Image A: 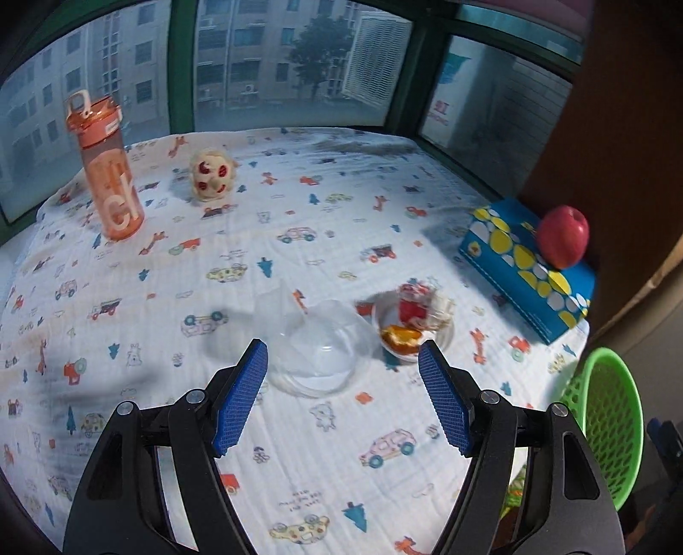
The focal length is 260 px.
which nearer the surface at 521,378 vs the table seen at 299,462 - the table seen at 299,462
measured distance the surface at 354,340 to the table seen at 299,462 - 14 centimetres
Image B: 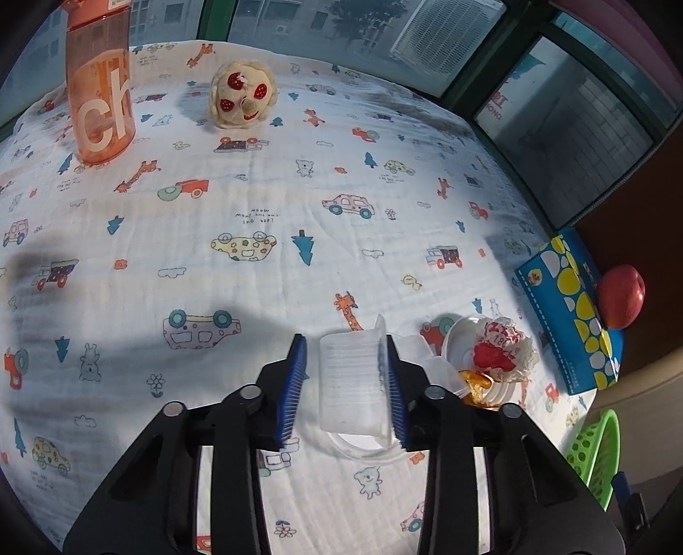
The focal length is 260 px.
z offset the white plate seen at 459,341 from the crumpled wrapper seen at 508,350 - 4 centimetres
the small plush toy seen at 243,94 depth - 20 centimetres
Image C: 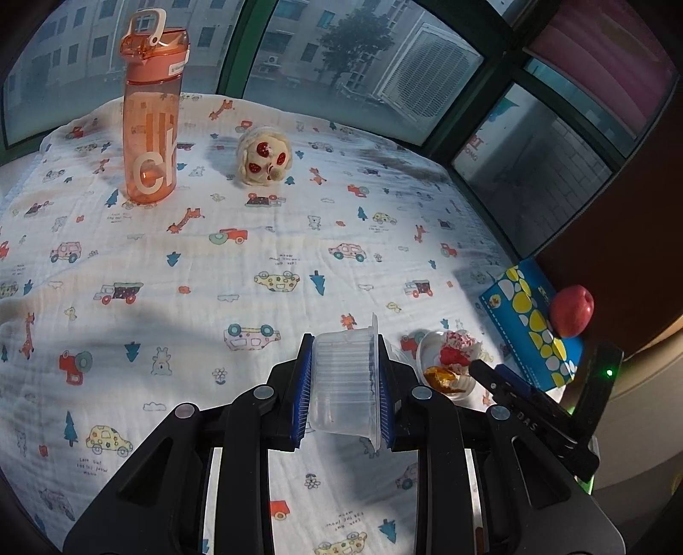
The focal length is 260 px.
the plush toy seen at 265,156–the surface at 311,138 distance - 23 centimetres
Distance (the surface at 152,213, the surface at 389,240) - 34 centimetres
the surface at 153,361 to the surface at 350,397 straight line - 19 centimetres
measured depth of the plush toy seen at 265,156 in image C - 31 centimetres
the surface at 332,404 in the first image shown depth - 22 centimetres
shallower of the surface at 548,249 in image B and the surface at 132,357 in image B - the surface at 132,357 in image B
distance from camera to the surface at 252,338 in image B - 16 centimetres
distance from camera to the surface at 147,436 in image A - 5 centimetres
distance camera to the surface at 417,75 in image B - 48 centimetres
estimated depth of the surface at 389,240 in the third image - 40 centimetres
